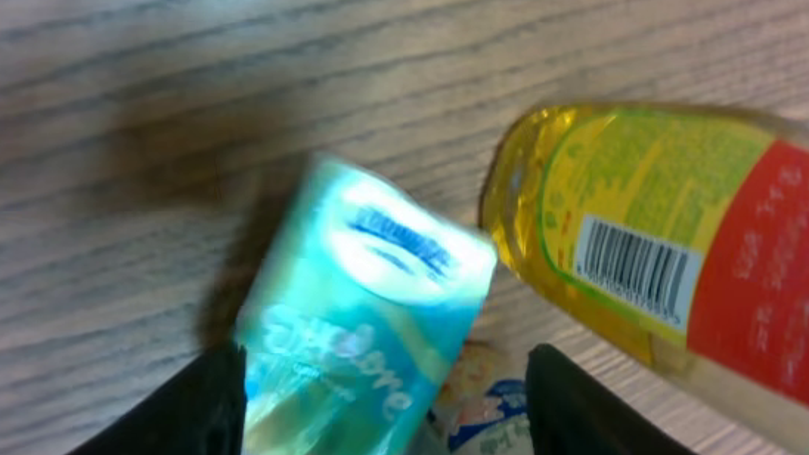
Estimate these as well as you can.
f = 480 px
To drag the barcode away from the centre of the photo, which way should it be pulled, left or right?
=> right
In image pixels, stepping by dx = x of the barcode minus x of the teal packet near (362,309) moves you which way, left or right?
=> right
